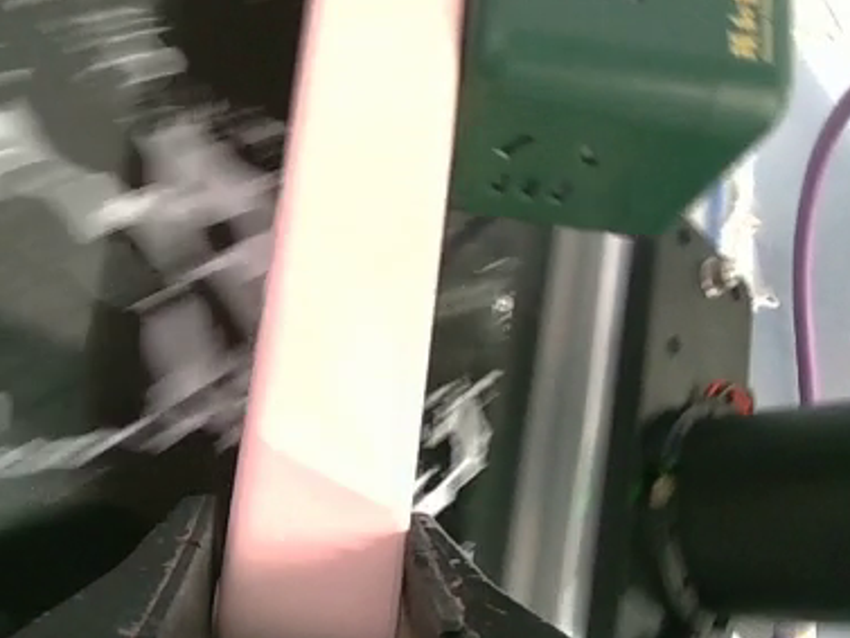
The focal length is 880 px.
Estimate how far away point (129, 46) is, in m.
0.165
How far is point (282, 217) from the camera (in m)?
0.140
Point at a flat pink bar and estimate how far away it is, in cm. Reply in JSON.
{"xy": [352, 280], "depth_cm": 13.8}
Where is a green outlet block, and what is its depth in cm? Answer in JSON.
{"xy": [625, 43], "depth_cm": 14.4}
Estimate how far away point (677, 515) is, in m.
0.248
